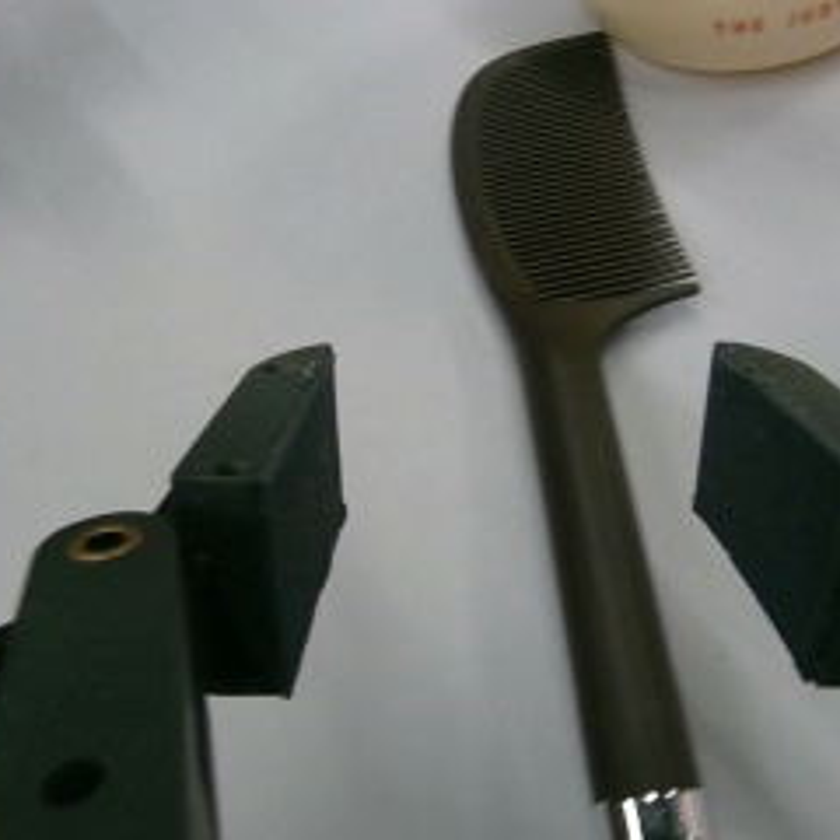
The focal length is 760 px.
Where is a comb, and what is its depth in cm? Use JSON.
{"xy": [586, 264], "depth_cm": 18.9}
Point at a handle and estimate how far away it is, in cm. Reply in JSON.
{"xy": [635, 740], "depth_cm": 12.5}
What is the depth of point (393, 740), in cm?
15.5
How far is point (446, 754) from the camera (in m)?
0.151
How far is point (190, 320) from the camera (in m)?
0.225
